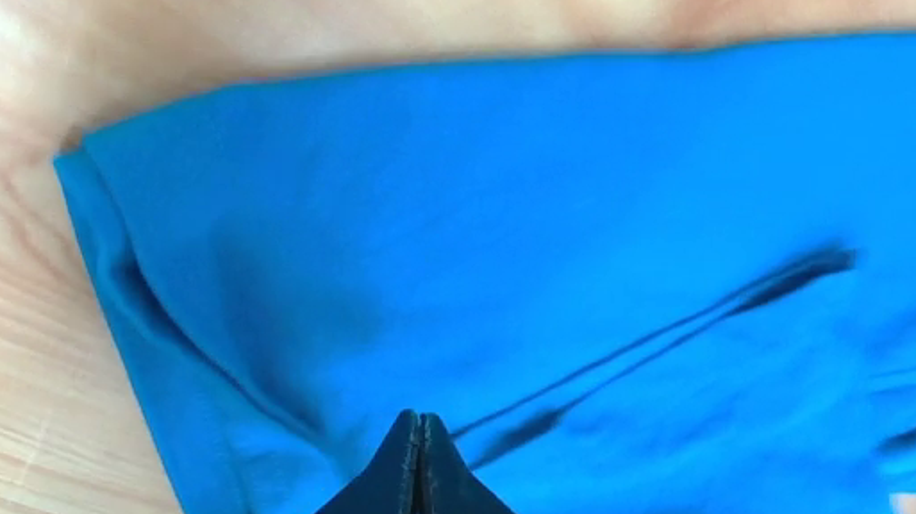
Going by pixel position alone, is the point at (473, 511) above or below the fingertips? Below.
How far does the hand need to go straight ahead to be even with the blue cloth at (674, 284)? 0.056 meters.
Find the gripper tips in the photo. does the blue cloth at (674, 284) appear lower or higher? Higher.
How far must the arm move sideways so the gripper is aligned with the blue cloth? 0.070 meters right.
